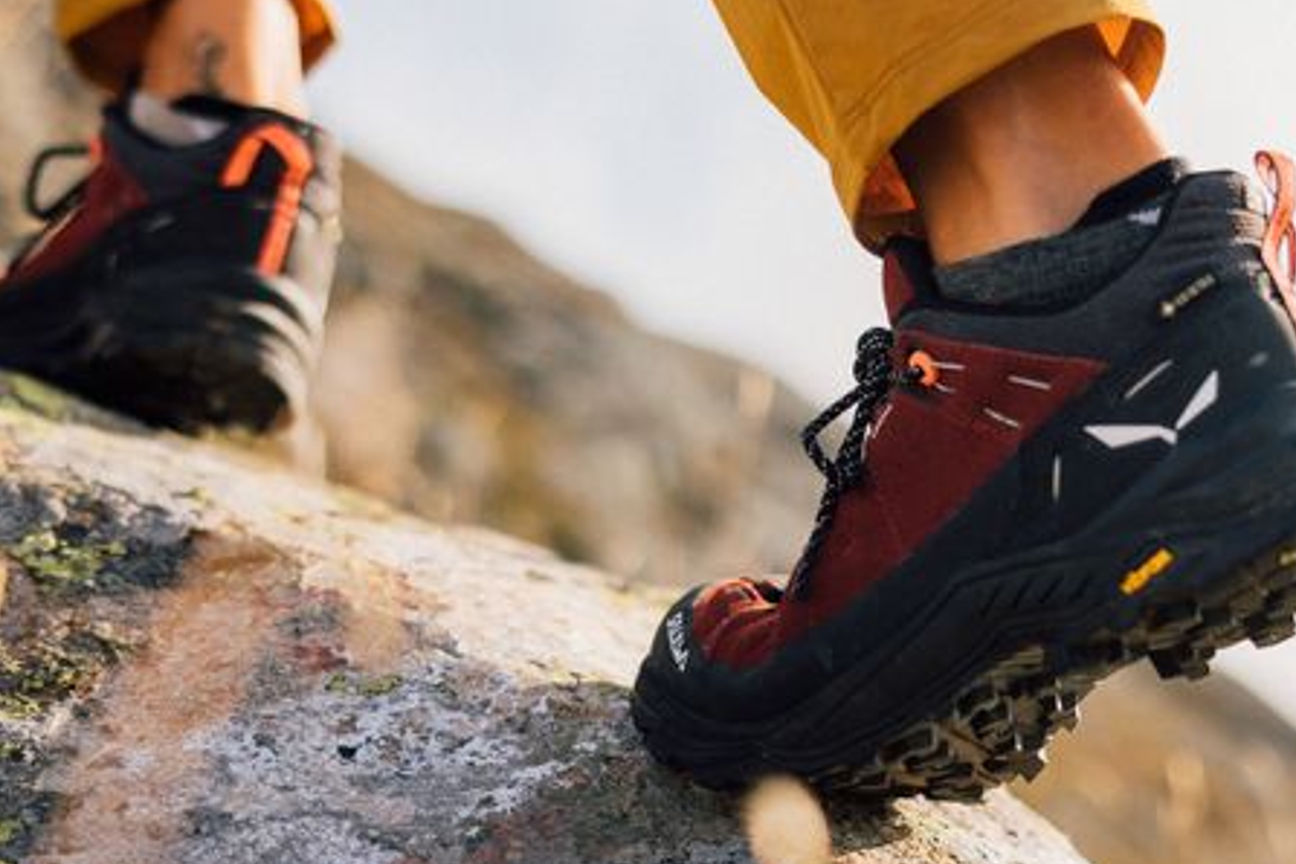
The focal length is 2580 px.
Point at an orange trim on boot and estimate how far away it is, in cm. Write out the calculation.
Position in the image: (288, 184)
Edges: (271, 123), (276, 271)
Span in the image = sqrt((276 - 271)^2 + (271 - 123)^2) = 148 px
Physical span ≈ 6.8 cm
Distance = focal length * physical span / span in the image = 2580 * 6.8 / 148 = 118.5 cm
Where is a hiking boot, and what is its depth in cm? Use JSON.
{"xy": [1039, 503], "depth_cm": 82.7}
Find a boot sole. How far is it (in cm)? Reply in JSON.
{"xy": [158, 349], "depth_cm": 121.0}
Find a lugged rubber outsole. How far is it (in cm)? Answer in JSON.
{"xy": [1146, 633], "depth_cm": 81.0}
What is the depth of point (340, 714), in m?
0.99
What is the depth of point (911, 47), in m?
0.82
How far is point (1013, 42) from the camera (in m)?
0.81
